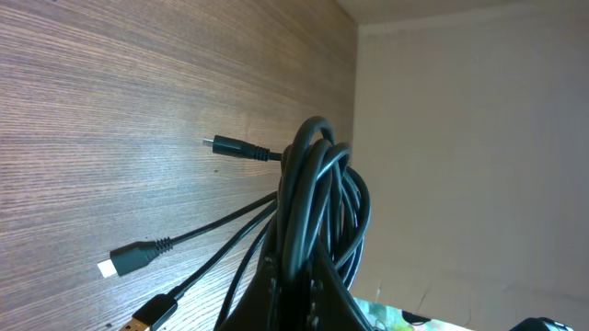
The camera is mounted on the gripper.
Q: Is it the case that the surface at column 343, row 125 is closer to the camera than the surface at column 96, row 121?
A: Nope
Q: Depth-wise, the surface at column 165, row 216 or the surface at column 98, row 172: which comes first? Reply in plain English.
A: The surface at column 98, row 172, I think.
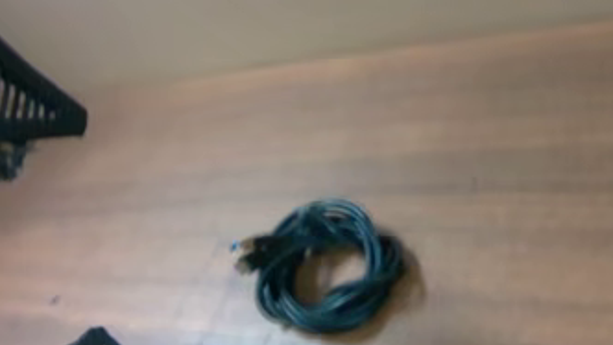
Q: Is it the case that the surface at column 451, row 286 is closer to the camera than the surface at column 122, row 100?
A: Yep
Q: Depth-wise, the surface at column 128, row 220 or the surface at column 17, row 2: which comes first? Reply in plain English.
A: The surface at column 128, row 220, I think.
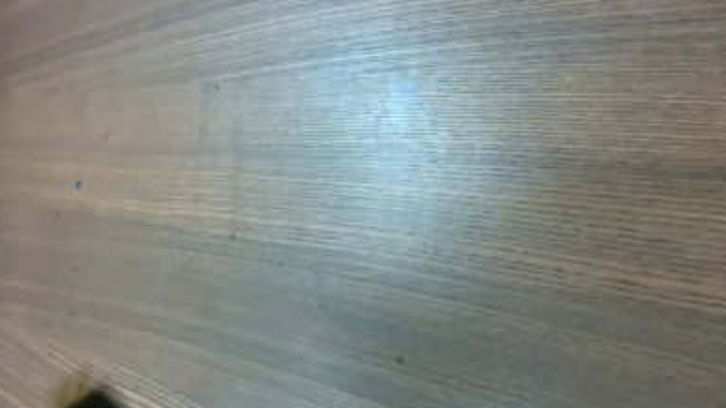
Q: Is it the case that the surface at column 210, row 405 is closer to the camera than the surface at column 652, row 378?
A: Nope
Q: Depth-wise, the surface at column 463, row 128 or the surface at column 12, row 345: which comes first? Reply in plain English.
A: The surface at column 463, row 128, I think.
